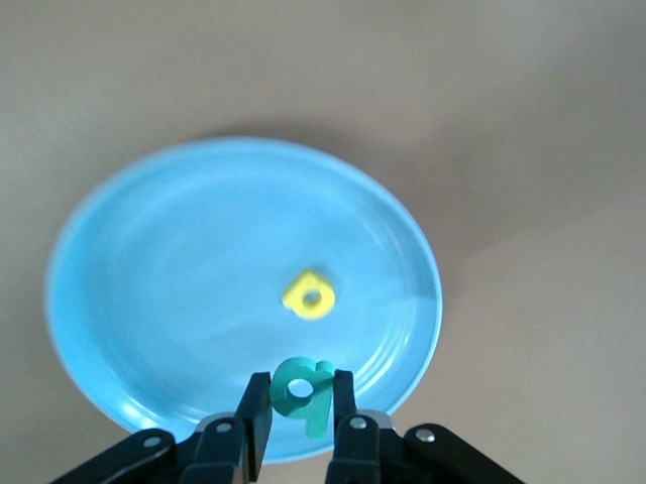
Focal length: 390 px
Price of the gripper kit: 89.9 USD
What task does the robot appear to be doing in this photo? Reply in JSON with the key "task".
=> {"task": "moving small toy-like pieces onto or off a plate"}
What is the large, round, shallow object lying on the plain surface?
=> It is a plate.
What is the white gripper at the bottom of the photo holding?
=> The gripper is actually black, and it is holding a green piece with a round hole in it.
Is it the case that the blue plate at <152, 272> lies farther from the camera than the surface at <569, 412>?
=> no
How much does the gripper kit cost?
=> 89.9 USD
How far do you reckon the surface at <153, 57> is from the surface at <137, 411>? Answer in mm. A rough figure will do.
=> 188
Find the depth of the surface at <477, 352>. Answer in mm. A rough figure will do.
=> 253
